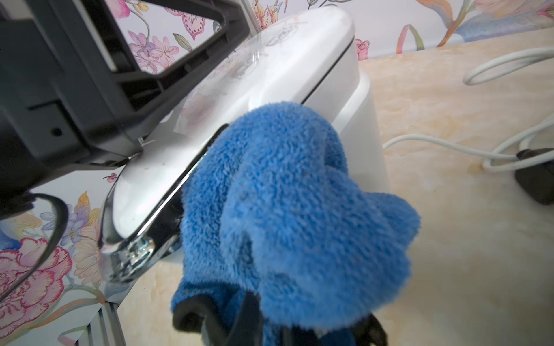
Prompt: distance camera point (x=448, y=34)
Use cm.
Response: It's about 37.2 centimetres away.

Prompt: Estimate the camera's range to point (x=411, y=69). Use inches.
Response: Estimated at 14.7 inches.

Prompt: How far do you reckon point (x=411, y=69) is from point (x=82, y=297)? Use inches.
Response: They're about 31.3 inches apart.

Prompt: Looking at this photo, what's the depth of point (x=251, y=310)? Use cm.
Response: I'd say 6.5 centimetres.

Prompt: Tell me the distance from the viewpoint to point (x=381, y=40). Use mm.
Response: That's 434 millimetres.

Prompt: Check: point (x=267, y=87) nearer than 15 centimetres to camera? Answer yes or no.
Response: yes

